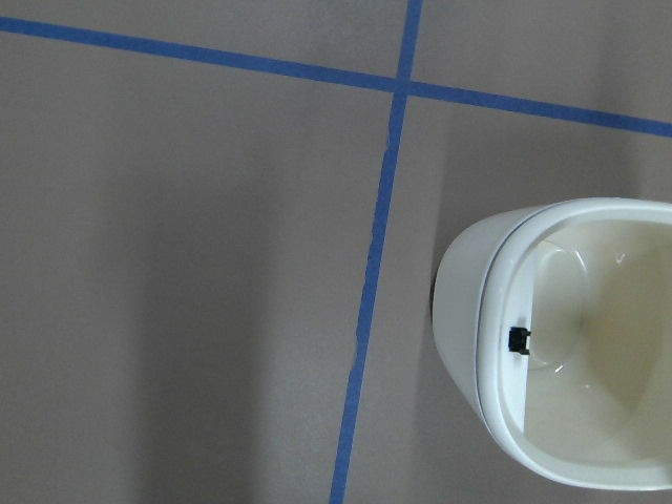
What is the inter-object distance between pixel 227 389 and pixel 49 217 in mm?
178

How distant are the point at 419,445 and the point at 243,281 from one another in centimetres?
18.0

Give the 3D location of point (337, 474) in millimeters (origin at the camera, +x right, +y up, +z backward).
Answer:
(1, -168, -362)

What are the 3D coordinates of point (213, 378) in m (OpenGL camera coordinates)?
(-0.090, -0.094, -0.356)

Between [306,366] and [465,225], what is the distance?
0.516 feet

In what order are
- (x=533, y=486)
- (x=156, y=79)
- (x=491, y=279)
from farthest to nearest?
(x=533, y=486) → (x=156, y=79) → (x=491, y=279)

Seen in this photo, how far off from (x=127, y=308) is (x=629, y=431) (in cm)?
34.2

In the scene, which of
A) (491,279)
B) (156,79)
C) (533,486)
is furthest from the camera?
(533,486)

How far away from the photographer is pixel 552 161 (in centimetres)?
35.5

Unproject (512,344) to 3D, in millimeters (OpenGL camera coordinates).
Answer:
(82, -44, -225)

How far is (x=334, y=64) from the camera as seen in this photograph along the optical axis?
347 mm

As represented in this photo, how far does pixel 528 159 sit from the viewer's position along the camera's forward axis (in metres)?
0.35

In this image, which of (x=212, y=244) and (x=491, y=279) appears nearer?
(x=491, y=279)

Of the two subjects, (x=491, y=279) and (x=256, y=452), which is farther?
(x=256, y=452)

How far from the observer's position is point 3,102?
1.123ft

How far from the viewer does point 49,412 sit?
1.162ft

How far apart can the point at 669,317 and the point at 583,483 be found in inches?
4.97

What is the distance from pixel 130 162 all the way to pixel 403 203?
0.20 meters

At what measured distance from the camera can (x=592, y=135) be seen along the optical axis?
13.97 inches

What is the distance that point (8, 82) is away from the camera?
0.34m

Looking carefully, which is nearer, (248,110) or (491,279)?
(491,279)

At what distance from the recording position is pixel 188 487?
359 mm

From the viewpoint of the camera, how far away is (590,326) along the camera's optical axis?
35.7cm
